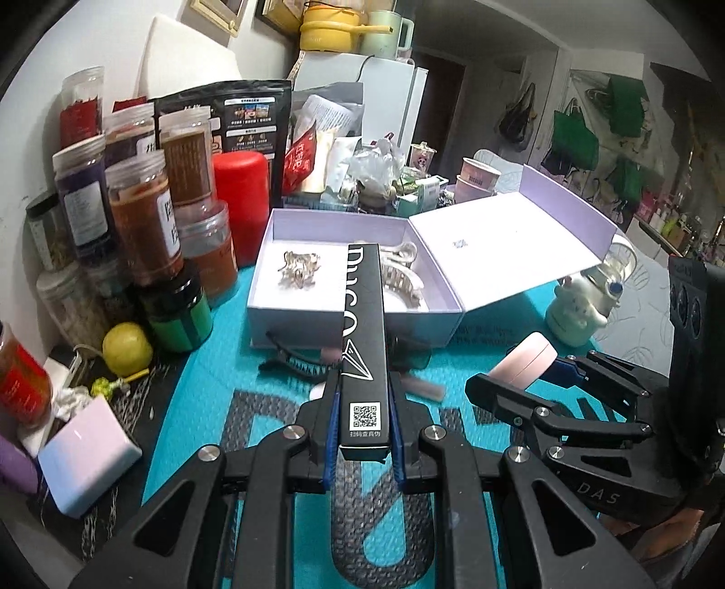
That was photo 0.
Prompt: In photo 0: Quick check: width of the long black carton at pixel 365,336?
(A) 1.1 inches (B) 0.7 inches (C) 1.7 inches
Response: B

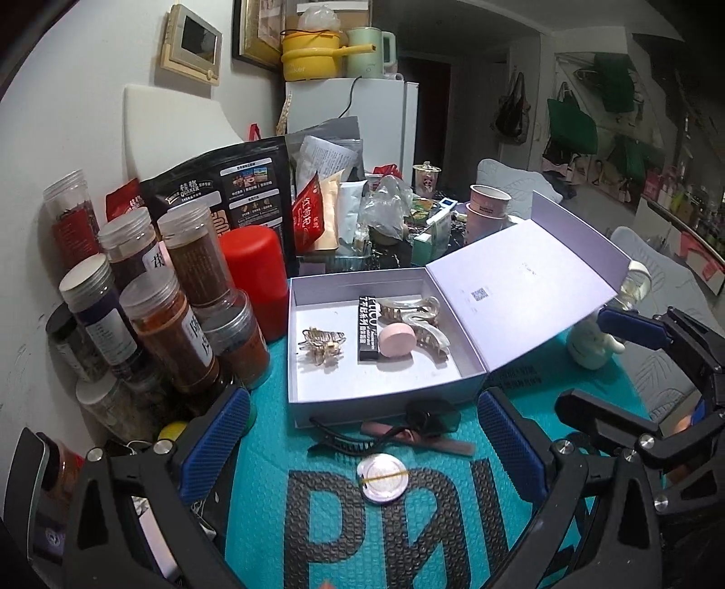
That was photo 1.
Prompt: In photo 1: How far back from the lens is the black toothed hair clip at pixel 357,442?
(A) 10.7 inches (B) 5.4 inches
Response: A

